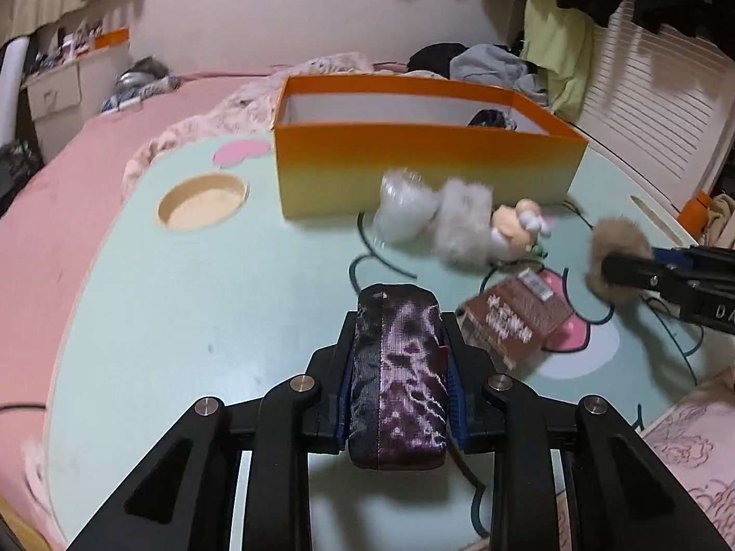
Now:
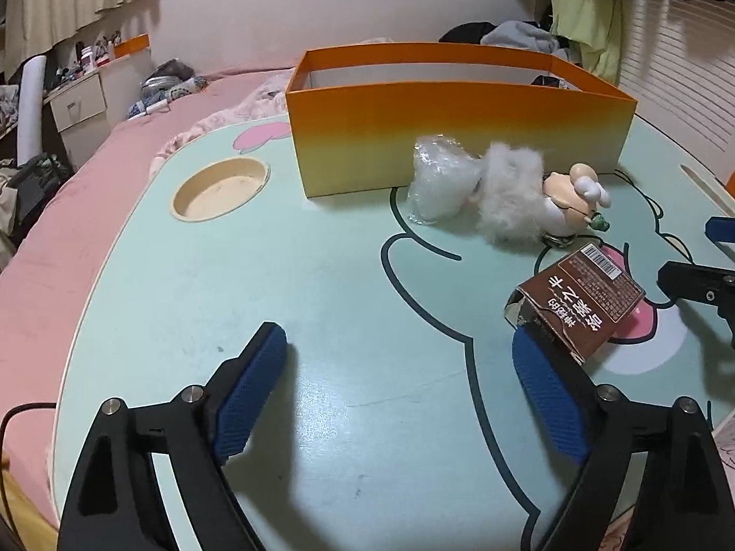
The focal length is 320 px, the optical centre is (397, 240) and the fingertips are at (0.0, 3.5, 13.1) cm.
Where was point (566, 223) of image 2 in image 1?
[509, 250]
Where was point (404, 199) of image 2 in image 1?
[370, 223]
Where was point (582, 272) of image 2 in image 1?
[517, 293]
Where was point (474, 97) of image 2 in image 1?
[438, 139]
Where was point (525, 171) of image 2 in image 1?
[476, 206]
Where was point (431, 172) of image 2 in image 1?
[394, 203]
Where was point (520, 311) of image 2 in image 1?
[463, 323]
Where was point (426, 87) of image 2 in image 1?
[397, 129]
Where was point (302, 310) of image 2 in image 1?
[281, 319]
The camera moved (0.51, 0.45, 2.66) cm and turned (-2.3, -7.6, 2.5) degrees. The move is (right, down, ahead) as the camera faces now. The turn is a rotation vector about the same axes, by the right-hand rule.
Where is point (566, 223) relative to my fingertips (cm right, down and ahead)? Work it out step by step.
In image 1: (509, 250)
Lens distortion: too large to triangulate
Depth by eye ≈ 14.6 cm
Right of the camera ≈ 8.6 cm
Down from the camera ≈ -0.9 cm
From the fingertips = (right, down, depth) - fingertips = (8.6, -0.9, 14.6) - (0.0, 3.5, 13.1) = (8.6, -4.4, 1.5) cm
Would closing now pinch that exact spot? no
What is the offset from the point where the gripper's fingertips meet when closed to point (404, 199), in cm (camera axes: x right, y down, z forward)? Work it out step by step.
In image 1: (370, 223)
Lens distortion: too large to triangulate
Depth by eye ≈ 18.8 cm
Right of the camera = (x - centre x) × depth / focal length = (404 - 397) × 18.8 / 320 = 0.4 cm
Down from the camera = (y - centre y) × depth / focal length = (199 - 240) × 18.8 / 320 = -2.4 cm
From the fingertips = (right, down, depth) - fingertips = (0.4, -2.4, 18.8) - (0.0, 3.5, 13.1) = (0.4, -5.9, 5.7) cm
Would closing now pinch that exact spot? no
